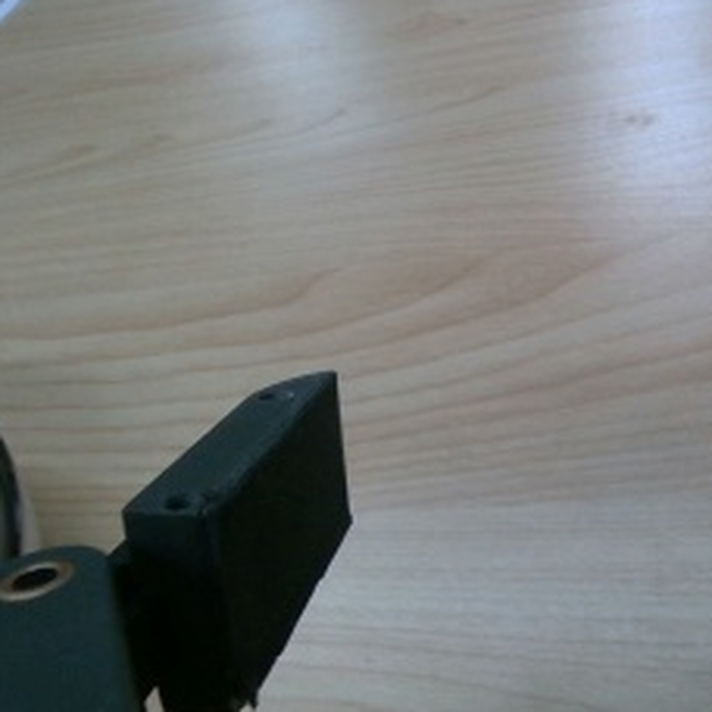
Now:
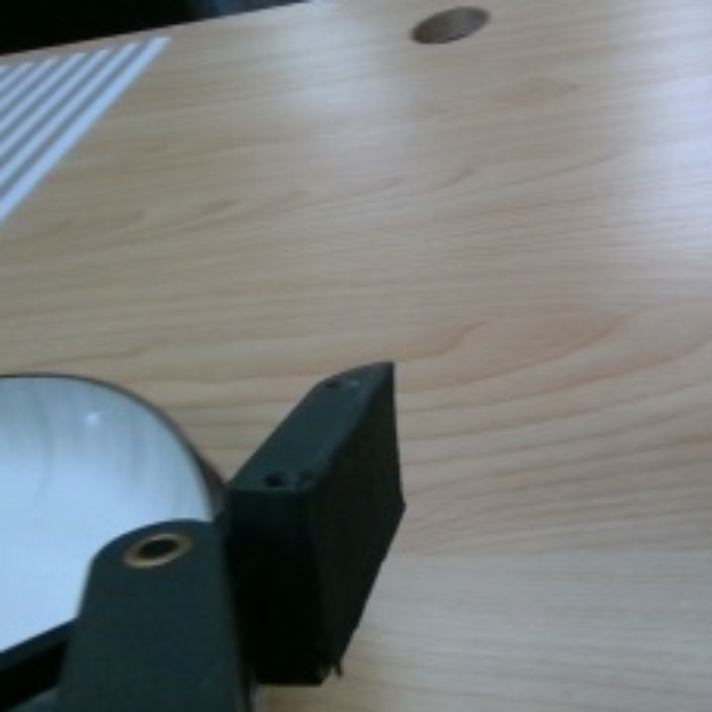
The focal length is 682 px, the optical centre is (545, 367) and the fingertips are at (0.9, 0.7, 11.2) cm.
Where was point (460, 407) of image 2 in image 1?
[300, 359]
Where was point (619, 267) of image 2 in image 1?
[482, 208]
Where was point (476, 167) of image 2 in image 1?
[350, 106]
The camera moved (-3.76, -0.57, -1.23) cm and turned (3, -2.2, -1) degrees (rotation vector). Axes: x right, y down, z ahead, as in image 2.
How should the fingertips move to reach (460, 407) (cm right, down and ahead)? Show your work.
In image 1: (300, 359)
Lens distortion: small
Corrected for the turn = (300, 359) rotated by (-3, 2.2, 1) degrees = (329, 391)
Parallax in x = 329 − 460 = -131 px
Pixels from centre = 329 − 545 = -216 px
Depth = (focal length × move right − pixels from centre × move ahead) / parallax = (682 × (-3.76) − (-216) × (-1.23)) / (-131) = (-2564.32 − 265.68) / (-131) = -2830 / (-131) = 21.6 cm
Right of the camera = (x − centre x) × depth / focal length = (460 − 545) × 21.6 / 682 = -2.7 cm
Down from the camera = (y − centre y) × depth / focal length = (407 − 367) × 21.6 / 682 = 1.3 cm
Offset = (right, down, depth) − fingertips = (-2.7, 1.3, 21.6) − (0.9, 0.7, 11.2) = (-3.6, 0.6, 10.4) cm
Would closing now pinch that exact spot? no
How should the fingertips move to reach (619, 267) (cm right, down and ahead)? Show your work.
In image 1: (482, 208)
Lens distortion: small
Corrected for the turn = (482, 208) rotated by (-3, 2.2, 1) degrees = (511, 245)
Parallax in x = 511 − 619 = -108 px
Pixels from centre = 511 − 545 = -34 px
Depth = (focal length × move right − pixels from centre × move ahead) / parallax = (682 × (-3.76) − (-34) × (-1.23)) / (-108) = (-2564.32 − 41.82) / (-108) = -2606.14 / (-108) = 24.1 cm
Right of the camera = (x − centre x) × depth / focal length = (619 − 545) × 24.1 / 682 = 2.6 cm
Down from the camera = (y − centre y) × depth / focal length = (267 − 367) × 24.1 / 682 = -3.5 cm
Offset = (right, down, depth) − fingertips = (2.6, -3.5, 24.1) − (0.9, 0.7, 11.2) = (1.7, -4.2, 12.9) cm
Would closing now pinch that exact spot? no
